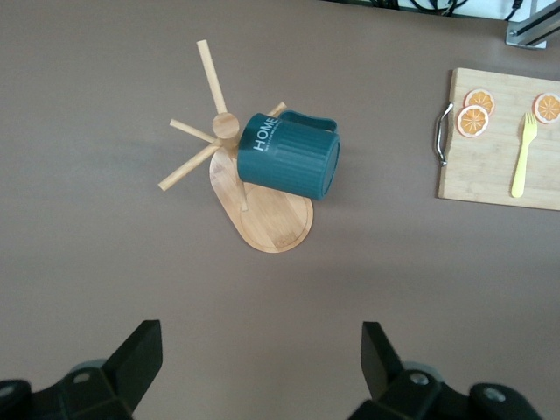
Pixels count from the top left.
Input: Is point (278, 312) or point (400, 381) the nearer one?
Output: Point (400, 381).
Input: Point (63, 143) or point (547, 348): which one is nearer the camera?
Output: Point (63, 143).
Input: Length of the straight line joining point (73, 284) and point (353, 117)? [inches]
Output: Approximately 22.5 in.
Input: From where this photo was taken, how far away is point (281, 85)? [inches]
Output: Approximately 23.5 in.
